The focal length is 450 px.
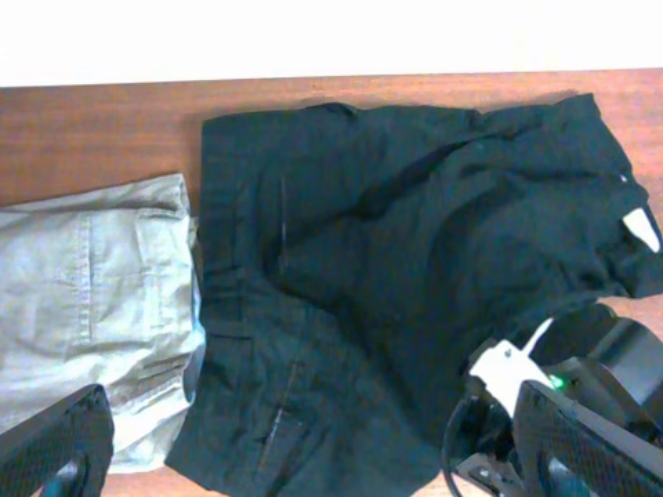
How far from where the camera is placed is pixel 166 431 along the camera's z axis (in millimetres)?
438

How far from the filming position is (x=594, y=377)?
257 millimetres

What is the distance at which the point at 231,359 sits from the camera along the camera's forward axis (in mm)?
466

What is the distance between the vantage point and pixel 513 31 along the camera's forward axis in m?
0.525

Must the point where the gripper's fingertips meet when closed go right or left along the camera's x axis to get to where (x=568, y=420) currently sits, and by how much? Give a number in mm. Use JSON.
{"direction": "right", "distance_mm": 44}

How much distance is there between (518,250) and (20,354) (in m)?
0.535

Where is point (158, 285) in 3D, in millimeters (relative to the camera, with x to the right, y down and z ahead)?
(-185, 39, 472)

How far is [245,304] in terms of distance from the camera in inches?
18.89

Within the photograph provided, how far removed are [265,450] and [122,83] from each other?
475 millimetres

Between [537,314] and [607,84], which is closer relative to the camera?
[537,314]

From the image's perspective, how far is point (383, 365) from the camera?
0.485m

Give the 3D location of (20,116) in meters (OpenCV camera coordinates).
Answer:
(-0.390, -0.165, 0.544)

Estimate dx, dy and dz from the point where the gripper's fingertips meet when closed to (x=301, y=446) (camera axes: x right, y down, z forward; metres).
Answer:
(-0.027, 0.170, 0.363)

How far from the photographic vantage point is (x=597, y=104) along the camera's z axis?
583 millimetres

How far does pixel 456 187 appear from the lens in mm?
526

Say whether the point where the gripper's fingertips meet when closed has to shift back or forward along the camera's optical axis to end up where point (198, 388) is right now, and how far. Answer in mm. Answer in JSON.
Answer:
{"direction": "forward", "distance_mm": 358}

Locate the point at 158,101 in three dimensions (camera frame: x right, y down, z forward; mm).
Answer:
(-219, -185, 557)

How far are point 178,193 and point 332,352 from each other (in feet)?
0.815

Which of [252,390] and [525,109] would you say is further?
[525,109]

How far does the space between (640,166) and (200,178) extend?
1.775 feet

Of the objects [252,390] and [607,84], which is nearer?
[252,390]

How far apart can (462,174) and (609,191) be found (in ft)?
0.549

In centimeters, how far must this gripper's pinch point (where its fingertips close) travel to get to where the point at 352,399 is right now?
40.1

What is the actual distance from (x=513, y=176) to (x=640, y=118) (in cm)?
20.7

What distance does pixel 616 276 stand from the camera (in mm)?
505
